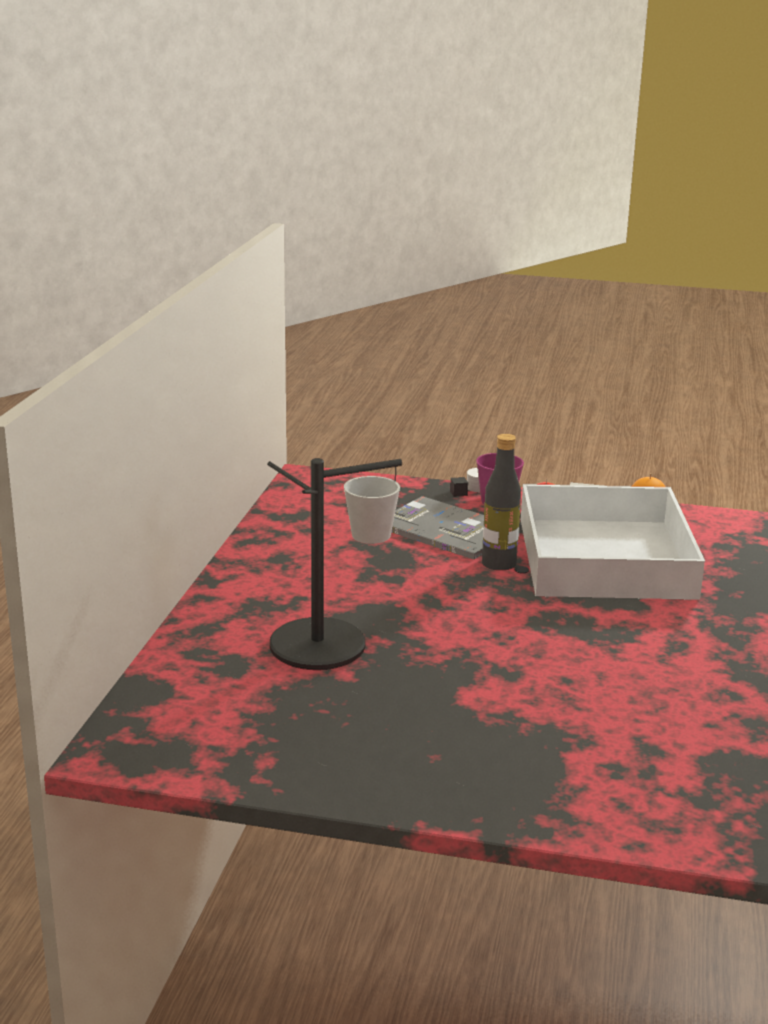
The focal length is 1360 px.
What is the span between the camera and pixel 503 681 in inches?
77.75

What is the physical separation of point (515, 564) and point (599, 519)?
0.835ft

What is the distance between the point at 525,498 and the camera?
7.946 ft

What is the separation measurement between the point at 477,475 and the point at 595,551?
332 millimetres

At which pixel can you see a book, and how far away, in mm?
(441, 526), 2437 mm

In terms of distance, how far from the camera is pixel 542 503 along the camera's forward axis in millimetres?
2481

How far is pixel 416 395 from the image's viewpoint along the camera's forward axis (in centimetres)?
515.3

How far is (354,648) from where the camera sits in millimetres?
2027

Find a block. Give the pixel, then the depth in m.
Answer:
(459, 486), 2.586 m

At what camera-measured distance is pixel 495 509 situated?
226.4 centimetres

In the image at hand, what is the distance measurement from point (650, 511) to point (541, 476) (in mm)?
1955

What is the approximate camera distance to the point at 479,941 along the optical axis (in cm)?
243.1

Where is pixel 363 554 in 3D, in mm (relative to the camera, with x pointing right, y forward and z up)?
(-36, 2354, -74)

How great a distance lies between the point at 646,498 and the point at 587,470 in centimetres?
203.0

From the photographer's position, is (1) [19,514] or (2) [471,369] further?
(2) [471,369]

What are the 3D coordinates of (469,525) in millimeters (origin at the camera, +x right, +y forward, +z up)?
(154, 2443, -24)

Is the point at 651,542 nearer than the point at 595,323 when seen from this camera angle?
Yes

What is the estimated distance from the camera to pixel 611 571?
7.229 ft

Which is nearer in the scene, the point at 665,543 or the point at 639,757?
the point at 639,757
